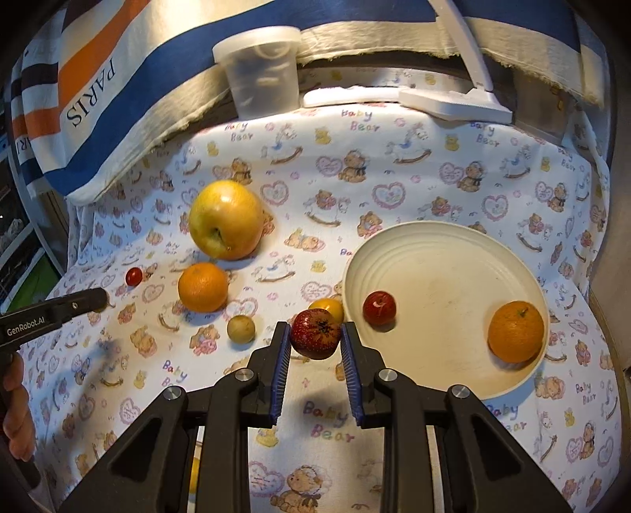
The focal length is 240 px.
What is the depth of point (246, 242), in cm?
24.5
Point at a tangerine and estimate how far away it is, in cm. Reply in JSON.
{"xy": [516, 331], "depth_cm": 12.2}
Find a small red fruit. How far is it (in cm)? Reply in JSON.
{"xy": [379, 307], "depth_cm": 17.5}
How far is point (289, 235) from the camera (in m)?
0.293
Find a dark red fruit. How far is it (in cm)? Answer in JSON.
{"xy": [316, 333], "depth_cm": 11.3}
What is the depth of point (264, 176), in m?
0.266
